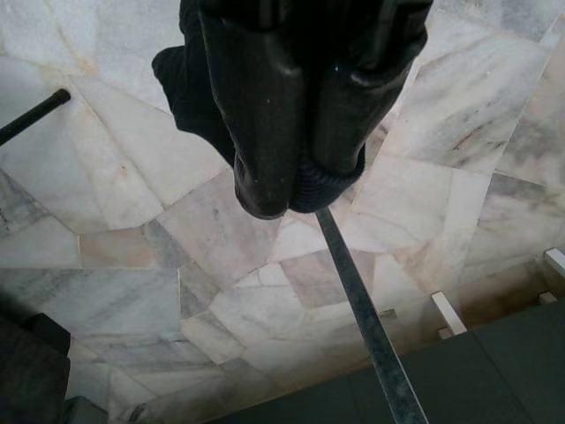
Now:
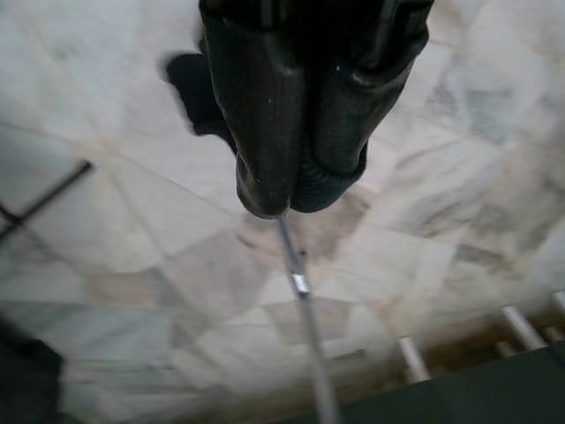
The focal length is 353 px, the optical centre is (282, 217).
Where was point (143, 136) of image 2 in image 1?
[124, 56]
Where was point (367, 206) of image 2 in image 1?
[385, 130]
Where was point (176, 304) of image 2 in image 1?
[182, 263]
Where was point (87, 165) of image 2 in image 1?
[63, 94]
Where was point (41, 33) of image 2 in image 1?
out of view
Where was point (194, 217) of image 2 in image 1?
[192, 155]
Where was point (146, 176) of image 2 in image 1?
[132, 106]
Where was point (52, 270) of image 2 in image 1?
[43, 229]
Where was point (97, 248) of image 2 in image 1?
[88, 200]
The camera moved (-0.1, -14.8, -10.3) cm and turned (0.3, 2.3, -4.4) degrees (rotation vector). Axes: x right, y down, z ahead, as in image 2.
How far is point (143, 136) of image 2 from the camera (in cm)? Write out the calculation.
Match in image 1: (124, 56)
Lens distortion: small
Corrected for the turn = (124, 56) rotated by (-0.3, -2.3, 4.4) degrees = (120, 43)
Parallax in y = 43 − 136 = -93 px
Pixels from centre = 43 − 217 = -174 px
Depth = (focal length × move down − pixels from centre × move ahead) / parallax = (353 × (-14.8) − (-174) × (-10.3)) / (-93) = (-5224.4 − 1792.2) / (-93) = -7016.6 / (-93) = 75.4 cm
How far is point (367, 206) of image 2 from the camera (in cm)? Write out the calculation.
Match in image 1: (385, 130)
Lens distortion: small
Corrected for the turn = (385, 130) rotated by (-0.3, -2.3, 4.4) degrees = (376, 140)
Parallax in y = 140 − 206 = -66 px
Pixels from centre = 140 − 217 = -77 px
Depth = (focal length × move down − pixels from centre × move ahead) / parallax = (353 × (-14.8) − (-77) × (-10.3)) / (-66) = (-5224.4 − 793.1) / (-66) = -6017.5 / (-66) = 91.2 cm
